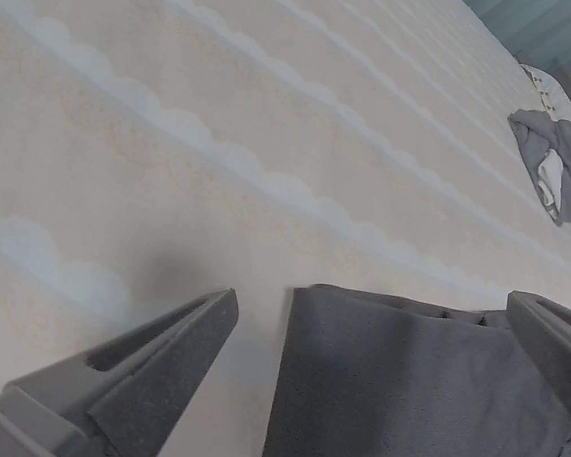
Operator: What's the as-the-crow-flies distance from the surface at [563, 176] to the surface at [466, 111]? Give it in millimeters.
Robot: Approximately 233 mm.
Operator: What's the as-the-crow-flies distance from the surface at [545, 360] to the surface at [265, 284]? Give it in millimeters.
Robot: Approximately 106 mm.
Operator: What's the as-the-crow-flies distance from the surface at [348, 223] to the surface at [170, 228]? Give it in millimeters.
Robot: Approximately 91 mm.
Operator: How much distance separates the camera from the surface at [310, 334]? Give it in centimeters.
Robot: Approximately 12.2 cm.
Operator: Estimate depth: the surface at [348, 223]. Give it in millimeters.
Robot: Approximately 162 mm.
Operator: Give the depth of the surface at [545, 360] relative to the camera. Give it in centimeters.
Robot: Approximately 6.0 cm.
